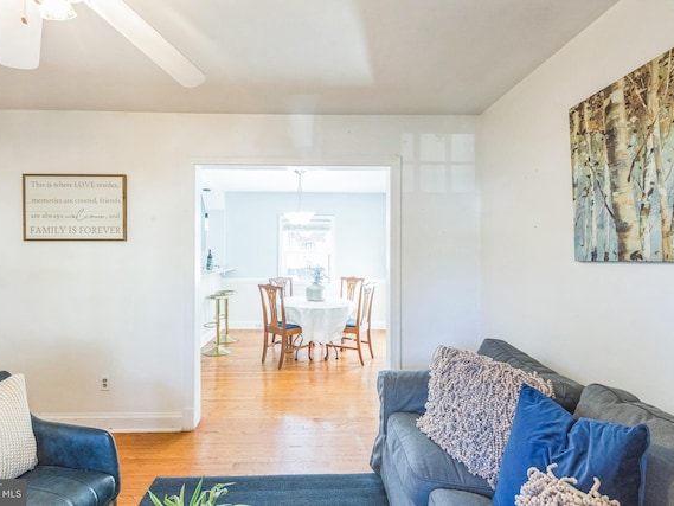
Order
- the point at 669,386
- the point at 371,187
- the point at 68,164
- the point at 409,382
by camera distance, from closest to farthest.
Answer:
the point at 669,386
the point at 409,382
the point at 68,164
the point at 371,187

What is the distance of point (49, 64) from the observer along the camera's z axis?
1922 mm

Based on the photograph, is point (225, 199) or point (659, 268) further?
point (225, 199)

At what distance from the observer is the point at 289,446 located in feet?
8.15

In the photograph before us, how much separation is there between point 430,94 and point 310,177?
2972mm

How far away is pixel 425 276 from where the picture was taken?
2.82m

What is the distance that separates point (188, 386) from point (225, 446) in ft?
1.74

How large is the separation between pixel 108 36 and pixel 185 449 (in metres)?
2.49

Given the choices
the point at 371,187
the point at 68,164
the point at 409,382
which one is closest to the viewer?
the point at 409,382

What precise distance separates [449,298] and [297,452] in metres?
1.57

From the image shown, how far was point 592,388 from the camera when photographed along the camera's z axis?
1.41m

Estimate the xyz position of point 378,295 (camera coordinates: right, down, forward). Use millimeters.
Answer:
(725, 755, 6389)

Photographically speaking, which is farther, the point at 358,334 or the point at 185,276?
the point at 358,334

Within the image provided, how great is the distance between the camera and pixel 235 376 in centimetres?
387

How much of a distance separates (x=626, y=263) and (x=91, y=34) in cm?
257

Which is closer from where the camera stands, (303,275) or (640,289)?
(640,289)

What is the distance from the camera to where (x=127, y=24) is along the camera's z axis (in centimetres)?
118

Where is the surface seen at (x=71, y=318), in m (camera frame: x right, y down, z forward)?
(-2.00, 0.49, 2.63)

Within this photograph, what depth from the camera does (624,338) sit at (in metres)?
1.51

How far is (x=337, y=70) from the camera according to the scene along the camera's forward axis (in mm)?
2056

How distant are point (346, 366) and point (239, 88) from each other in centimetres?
323

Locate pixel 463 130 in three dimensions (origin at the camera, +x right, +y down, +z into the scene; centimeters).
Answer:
(98, -95, 283)

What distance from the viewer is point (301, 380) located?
3775 millimetres
